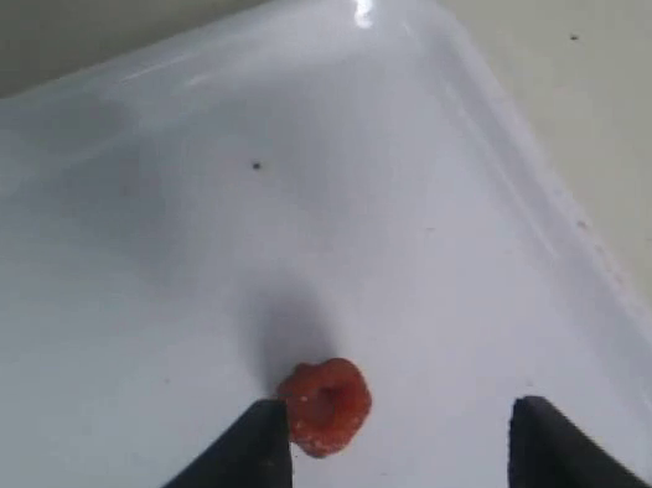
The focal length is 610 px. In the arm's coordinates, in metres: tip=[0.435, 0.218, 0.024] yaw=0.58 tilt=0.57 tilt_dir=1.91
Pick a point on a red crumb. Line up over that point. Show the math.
Red crumb: at (326, 395)
Where the gripper would land: (371, 429)
Error right in the image ≈ -0.013 m
Error up in the image ≈ 0.009 m
Image right, in the arm's axes = (cos(yaw), sin(yaw)) = (cos(0.58), sin(0.58)) = (0.836, 0.548)
Image up, in the arm's axes = (-sin(yaw), cos(yaw)) = (-0.548, 0.836)
Move = error right × image right + error up × image up = -0.013 × (0.836, 0.548) + 0.009 × (-0.548, 0.836) = (-0.016, 0.000) m
New position = tip + move = (0.435, 0.218) + (-0.016, 0.000) = (0.419, 0.218) m
Distance to move = √((-0.016)² + 0.000²) = 0.016 m
Lined up before the move (within 0.02 m)? 0.016 < 0.02, so yes
